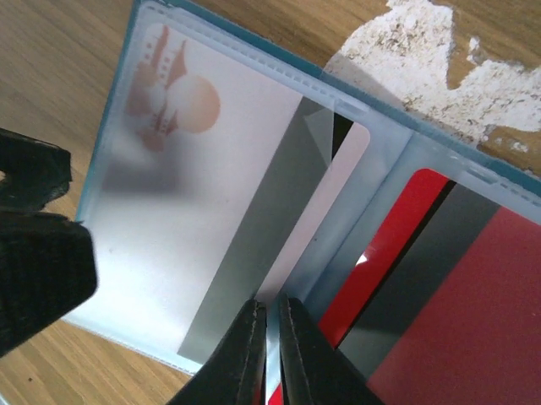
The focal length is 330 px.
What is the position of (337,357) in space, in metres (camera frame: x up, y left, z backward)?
(-0.029, -0.012, -0.062)

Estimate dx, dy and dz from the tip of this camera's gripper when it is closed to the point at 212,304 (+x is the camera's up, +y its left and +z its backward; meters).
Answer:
(0.004, 0.017, 0.002)

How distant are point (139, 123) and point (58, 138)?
6.7 cm

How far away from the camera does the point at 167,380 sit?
0.408ft

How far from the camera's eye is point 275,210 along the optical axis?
0.081m

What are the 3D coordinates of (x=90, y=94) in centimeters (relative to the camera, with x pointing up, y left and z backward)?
(3.8, 6.3, -11.3)

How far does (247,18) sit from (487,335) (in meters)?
0.096

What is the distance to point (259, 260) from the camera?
8.7 cm

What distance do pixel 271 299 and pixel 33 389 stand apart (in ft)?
0.487

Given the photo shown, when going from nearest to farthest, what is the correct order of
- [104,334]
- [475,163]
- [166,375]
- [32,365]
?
[475,163], [104,334], [166,375], [32,365]

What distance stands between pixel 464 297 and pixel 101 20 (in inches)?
5.13

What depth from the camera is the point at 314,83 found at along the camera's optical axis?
75 mm

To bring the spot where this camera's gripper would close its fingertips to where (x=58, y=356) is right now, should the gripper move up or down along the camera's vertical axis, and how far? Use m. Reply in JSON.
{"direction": "down", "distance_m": 0.036}

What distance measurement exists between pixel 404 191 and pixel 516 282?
2.8cm

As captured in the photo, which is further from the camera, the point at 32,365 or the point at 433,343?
the point at 32,365

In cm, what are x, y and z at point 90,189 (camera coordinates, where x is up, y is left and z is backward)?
(0.4, 4.6, -8.4)

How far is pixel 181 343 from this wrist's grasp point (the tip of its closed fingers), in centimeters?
3.0

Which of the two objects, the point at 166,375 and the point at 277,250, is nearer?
the point at 277,250

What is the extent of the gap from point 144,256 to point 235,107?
0.048 metres

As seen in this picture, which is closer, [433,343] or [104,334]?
[433,343]

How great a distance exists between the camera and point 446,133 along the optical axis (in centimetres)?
7.7

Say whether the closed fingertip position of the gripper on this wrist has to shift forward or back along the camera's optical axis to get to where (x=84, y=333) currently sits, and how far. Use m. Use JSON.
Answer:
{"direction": "forward", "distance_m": 0.042}

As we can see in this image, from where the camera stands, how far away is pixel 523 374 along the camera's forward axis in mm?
69

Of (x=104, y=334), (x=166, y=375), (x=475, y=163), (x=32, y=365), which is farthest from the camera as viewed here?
(x=32, y=365)

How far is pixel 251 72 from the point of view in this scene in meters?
0.072

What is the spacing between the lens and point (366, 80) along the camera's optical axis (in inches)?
3.18

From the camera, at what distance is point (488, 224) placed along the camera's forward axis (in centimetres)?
6.5
